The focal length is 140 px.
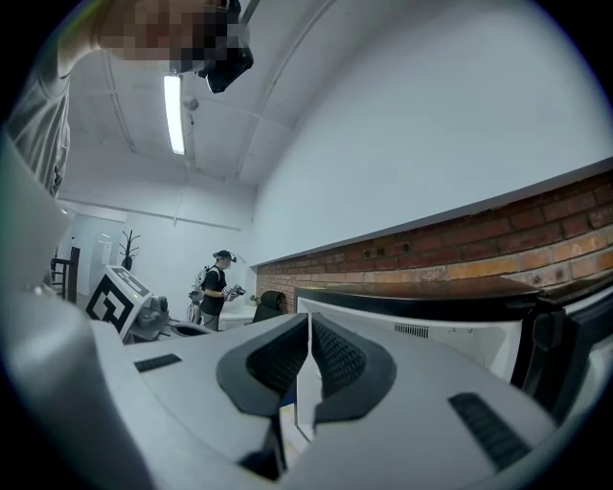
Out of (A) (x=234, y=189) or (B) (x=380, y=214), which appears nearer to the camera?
(B) (x=380, y=214)

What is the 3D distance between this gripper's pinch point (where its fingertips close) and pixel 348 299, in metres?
0.12

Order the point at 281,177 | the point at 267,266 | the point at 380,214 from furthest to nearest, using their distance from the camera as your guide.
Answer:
the point at 267,266
the point at 281,177
the point at 380,214

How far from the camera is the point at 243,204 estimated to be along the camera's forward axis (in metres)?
2.71

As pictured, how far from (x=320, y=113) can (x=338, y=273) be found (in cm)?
127.7

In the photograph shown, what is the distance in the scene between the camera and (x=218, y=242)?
2.39 metres

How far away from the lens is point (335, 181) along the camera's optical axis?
718 mm

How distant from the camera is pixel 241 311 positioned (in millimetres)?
1719

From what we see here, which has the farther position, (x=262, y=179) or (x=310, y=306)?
(x=262, y=179)

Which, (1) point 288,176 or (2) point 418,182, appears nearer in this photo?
(2) point 418,182

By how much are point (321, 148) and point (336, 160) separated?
0.835 ft

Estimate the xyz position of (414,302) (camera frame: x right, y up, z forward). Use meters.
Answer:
(0.107, -0.061, 0.126)

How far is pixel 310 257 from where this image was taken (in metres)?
1.08

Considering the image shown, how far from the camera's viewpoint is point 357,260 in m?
0.71

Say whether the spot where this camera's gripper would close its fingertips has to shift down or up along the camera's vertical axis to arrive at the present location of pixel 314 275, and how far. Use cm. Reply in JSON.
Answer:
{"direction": "down", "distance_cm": 16.5}

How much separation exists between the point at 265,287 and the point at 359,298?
1.98m

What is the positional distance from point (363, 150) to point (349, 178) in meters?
0.14

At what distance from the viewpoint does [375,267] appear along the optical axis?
2.013 ft

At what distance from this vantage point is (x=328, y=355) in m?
0.07

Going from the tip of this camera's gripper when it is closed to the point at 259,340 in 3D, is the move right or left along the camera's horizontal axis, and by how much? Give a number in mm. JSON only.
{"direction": "left", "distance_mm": 18}

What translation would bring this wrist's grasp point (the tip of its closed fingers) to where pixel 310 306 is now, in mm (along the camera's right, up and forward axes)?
(7, -95, 221)

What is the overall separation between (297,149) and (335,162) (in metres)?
0.75

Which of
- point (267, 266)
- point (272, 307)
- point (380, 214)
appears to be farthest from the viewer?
point (267, 266)

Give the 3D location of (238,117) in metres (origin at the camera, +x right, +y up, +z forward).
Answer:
(-0.973, 1.700, 1.448)

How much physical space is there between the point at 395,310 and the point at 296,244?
0.89m

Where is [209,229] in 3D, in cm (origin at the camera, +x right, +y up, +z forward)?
(-184.2, 27.4, 231.4)

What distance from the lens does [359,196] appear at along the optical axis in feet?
1.88
